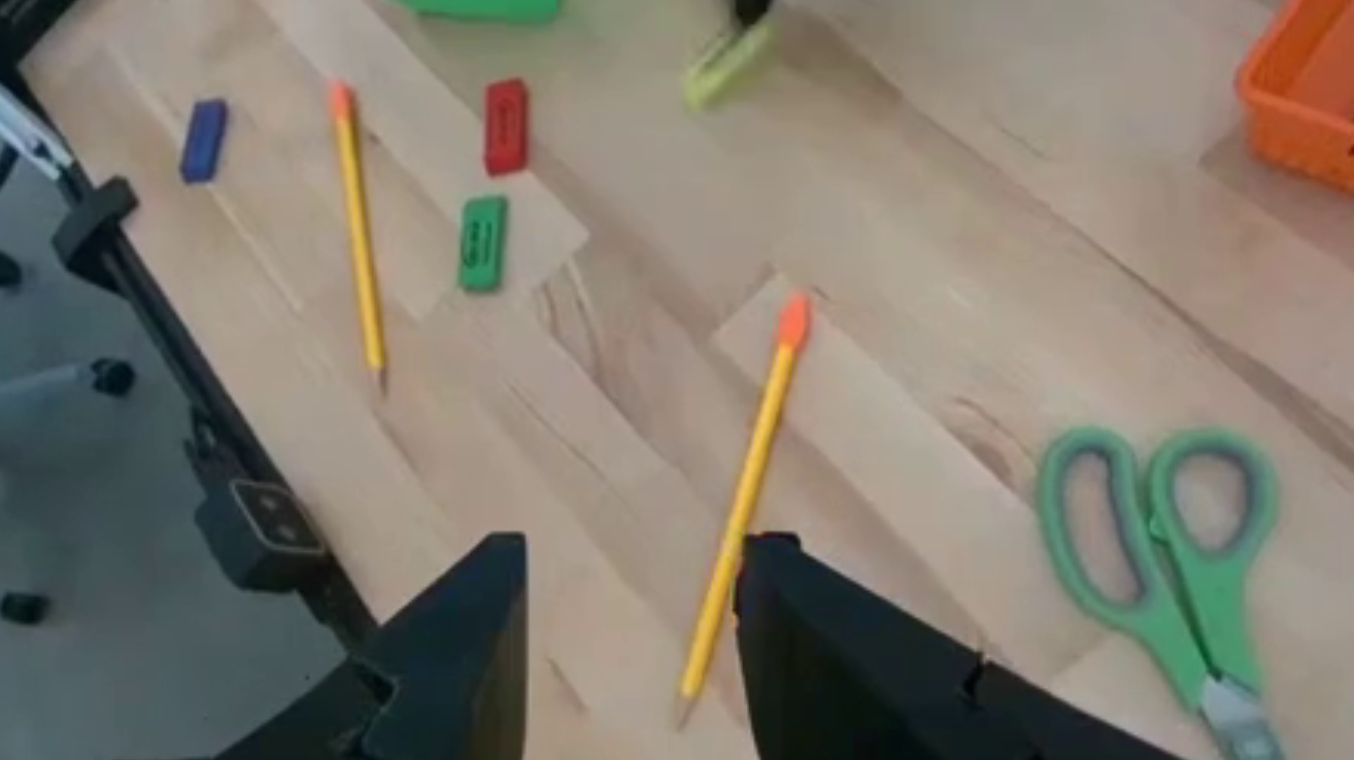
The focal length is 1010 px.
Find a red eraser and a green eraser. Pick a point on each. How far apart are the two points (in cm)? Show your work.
Red eraser: at (505, 152), depth: about 49.9 cm
Green eraser: at (483, 214), depth: about 49.6 cm
Difference across the image: about 3.3 cm
Depth difference = 49.9 - 49.6 = 0.3 cm
Total distance = sqrt(difference across the image^2 + depth difference^2) = sqrt(3.3^2 + 0.3^2) = 3.3 cm
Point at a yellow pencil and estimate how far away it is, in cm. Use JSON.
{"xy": [792, 329], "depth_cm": 42.3}
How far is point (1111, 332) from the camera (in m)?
0.381
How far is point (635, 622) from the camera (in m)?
0.421
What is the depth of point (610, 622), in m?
0.425
